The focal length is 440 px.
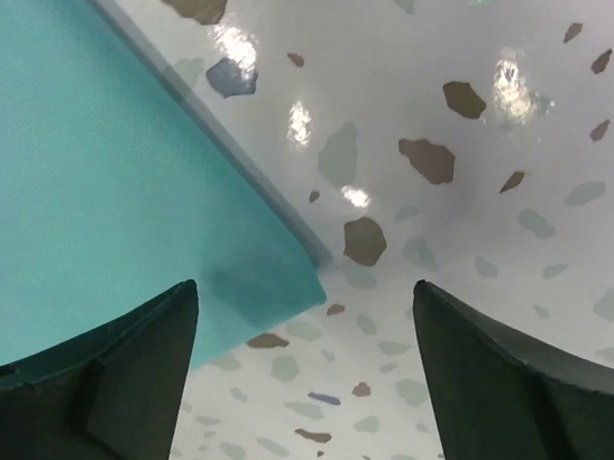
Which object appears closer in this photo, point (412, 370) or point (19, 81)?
point (19, 81)

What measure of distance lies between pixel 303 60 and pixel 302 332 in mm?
111

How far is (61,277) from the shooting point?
7.29 inches

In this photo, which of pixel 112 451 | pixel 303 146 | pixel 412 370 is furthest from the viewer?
pixel 412 370

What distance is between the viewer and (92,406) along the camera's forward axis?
0.076m

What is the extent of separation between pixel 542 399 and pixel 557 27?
0.307 ft

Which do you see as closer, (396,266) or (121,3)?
(121,3)

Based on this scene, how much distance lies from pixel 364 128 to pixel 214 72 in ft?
0.156

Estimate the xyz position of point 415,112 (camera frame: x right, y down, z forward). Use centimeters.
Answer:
(3.2, -3.4, 12.9)

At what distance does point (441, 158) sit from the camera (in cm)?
13.6

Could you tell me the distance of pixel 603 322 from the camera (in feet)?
0.527

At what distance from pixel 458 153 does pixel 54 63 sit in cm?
12.5

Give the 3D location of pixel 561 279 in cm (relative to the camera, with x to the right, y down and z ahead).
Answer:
(8.9, 1.8, 15.3)

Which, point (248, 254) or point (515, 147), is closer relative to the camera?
point (515, 147)

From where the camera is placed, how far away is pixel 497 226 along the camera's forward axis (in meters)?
0.145

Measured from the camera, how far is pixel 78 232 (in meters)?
0.170

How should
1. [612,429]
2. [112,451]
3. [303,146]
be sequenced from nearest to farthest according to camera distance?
[612,429] < [112,451] < [303,146]

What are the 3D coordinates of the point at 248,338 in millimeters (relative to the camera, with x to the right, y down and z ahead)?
(-25, 47, 190)

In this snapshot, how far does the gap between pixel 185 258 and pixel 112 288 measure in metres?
0.040

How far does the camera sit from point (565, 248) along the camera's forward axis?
0.479ft

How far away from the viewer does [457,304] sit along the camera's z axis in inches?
4.60

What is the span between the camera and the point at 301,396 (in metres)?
0.214

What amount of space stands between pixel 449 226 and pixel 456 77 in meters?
0.049
